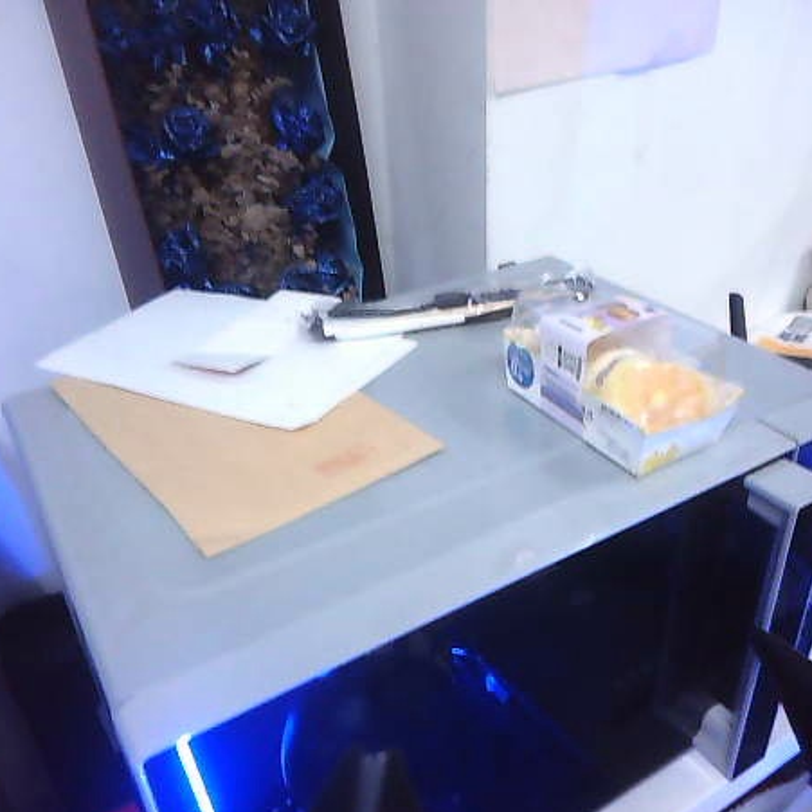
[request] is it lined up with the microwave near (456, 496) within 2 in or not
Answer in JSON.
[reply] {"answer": false}
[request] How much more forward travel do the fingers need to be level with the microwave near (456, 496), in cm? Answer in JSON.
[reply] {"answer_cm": 29.3}
